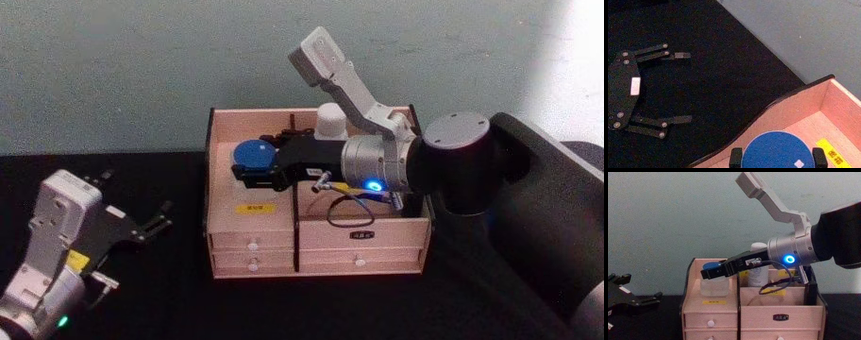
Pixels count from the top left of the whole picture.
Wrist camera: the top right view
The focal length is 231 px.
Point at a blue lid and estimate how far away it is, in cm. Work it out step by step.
Location: (774, 165)
Edge pixels: (742, 167), (814, 167)
Size in pixels = 814 - 742 = 72 px
Physical size ≈ 4.7 cm
Depth = focal length · physical size / size in pixels = 231 · 4.7 / 72 = 15.1 cm
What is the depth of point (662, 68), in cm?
45.7
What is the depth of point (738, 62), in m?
0.488
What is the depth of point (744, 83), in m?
0.445
